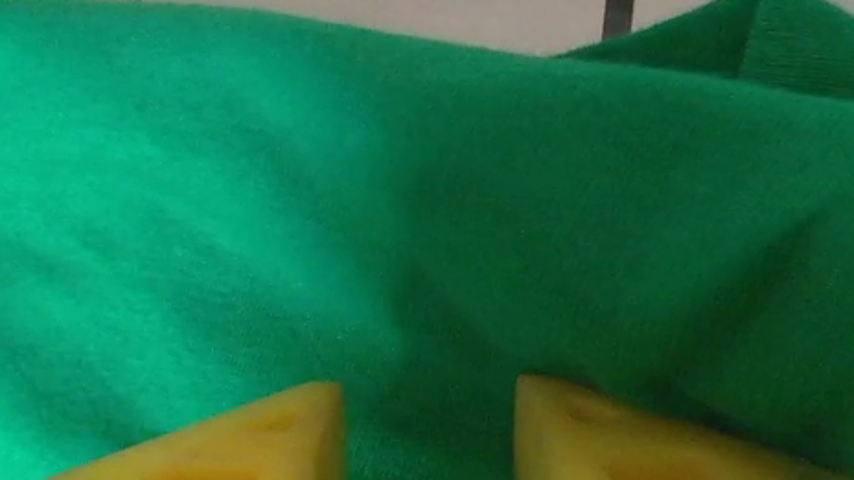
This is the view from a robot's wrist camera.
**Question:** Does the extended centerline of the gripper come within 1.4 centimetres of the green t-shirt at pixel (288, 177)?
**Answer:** no

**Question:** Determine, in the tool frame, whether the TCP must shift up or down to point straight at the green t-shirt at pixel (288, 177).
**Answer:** up

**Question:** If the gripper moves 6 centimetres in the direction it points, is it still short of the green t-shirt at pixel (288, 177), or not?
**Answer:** no

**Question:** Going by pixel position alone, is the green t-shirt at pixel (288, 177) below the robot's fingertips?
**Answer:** no

